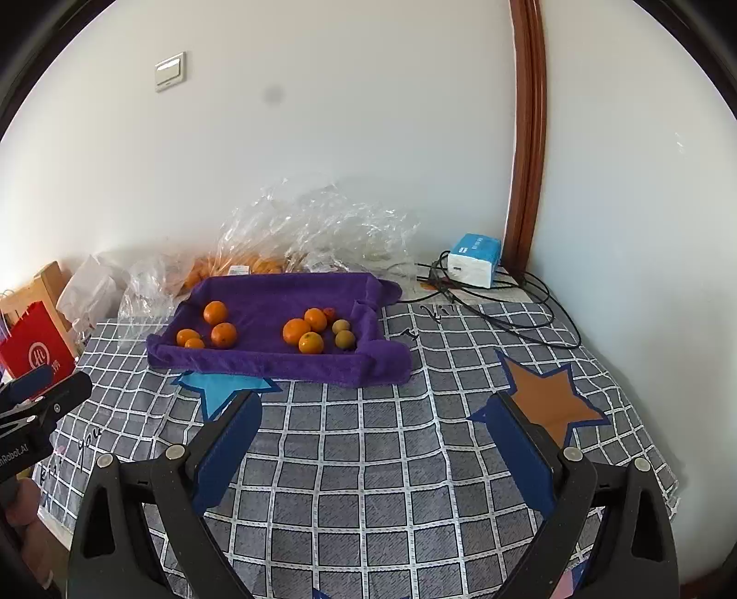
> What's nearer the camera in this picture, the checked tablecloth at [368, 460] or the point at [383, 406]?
The checked tablecloth at [368, 460].
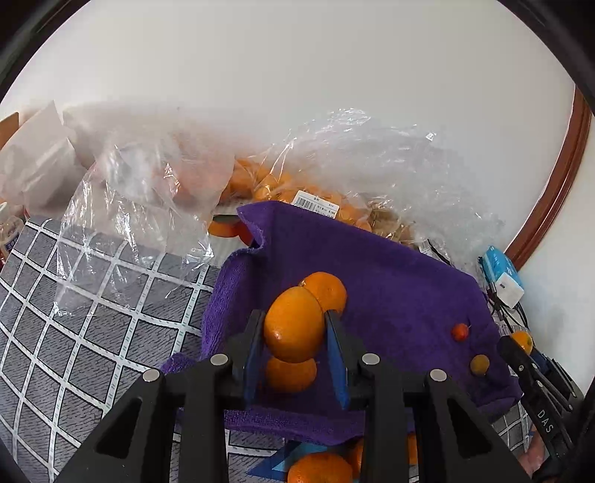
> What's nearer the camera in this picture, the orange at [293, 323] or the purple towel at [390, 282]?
The orange.
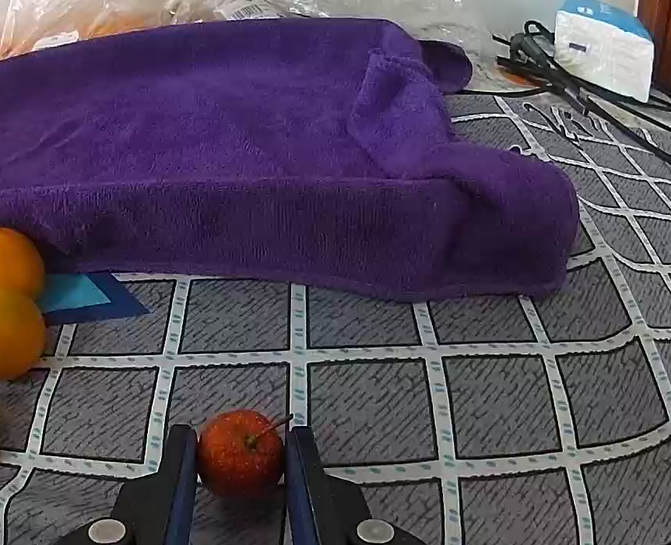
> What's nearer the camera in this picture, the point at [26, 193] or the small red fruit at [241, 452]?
The small red fruit at [241, 452].
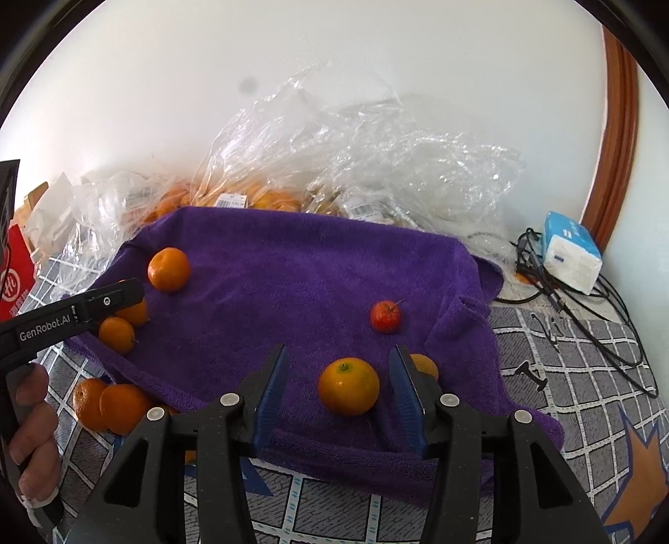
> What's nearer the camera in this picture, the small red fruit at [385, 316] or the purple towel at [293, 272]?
The small red fruit.
